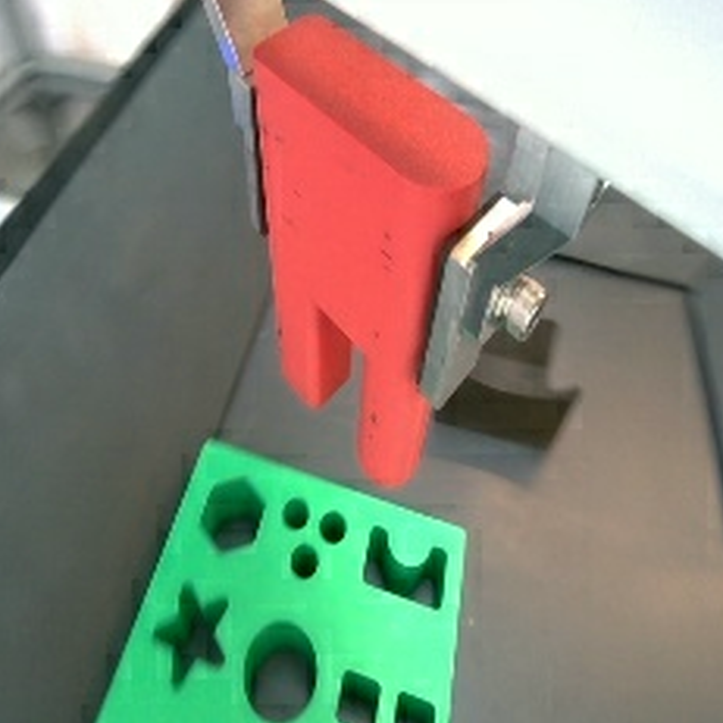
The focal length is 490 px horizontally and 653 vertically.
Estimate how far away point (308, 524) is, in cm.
39.8
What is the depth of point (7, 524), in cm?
33.9
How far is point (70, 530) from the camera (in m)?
0.37
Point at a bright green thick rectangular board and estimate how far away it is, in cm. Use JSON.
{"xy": [261, 558], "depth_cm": 38.5}
